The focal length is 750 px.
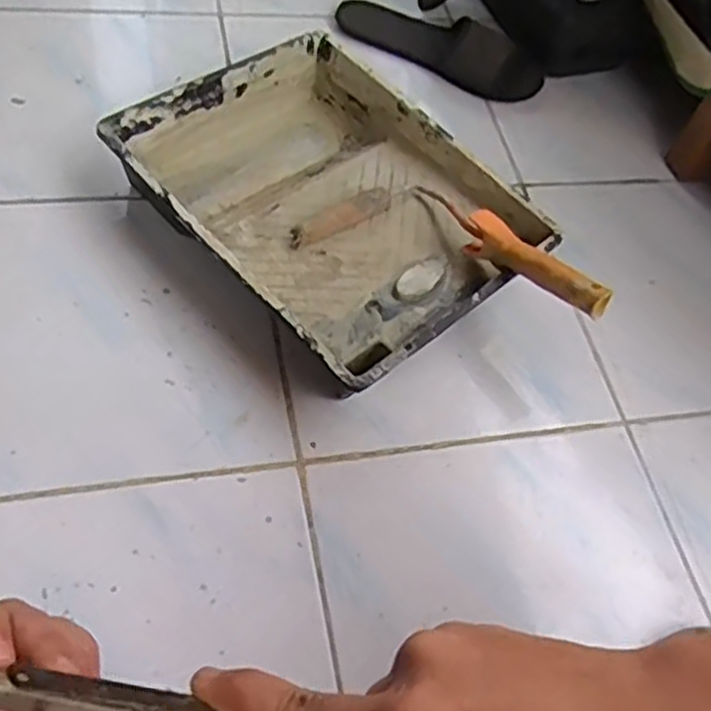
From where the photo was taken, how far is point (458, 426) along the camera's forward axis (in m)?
0.641

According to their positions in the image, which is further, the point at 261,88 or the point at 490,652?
the point at 261,88

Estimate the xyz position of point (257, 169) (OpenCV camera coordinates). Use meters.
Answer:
(-0.102, -0.194, 0.778)

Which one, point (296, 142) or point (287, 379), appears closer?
point (287, 379)

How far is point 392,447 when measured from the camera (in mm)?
627

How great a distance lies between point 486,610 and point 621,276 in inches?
15.07

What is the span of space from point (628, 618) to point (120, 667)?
1.241ft

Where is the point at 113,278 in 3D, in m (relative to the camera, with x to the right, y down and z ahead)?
(-0.219, -0.070, 0.678)

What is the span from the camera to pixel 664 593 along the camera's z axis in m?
0.593

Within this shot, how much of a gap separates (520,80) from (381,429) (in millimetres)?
505

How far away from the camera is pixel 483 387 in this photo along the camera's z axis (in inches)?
26.76

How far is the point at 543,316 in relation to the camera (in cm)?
72.2

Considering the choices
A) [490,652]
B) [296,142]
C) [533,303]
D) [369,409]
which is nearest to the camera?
[490,652]

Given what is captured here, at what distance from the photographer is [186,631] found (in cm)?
52.0

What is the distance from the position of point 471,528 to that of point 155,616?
0.251 m

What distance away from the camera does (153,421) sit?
2.000 ft

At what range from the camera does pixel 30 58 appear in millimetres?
819

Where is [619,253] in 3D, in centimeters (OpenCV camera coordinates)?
(27.8, -10.8, 78.9)

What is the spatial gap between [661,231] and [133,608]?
65.5cm

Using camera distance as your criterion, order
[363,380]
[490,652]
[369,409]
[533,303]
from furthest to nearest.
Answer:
[533,303] → [369,409] → [363,380] → [490,652]

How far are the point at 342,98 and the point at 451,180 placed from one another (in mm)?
169

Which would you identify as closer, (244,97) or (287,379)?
(287,379)

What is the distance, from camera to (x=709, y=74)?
0.805 meters
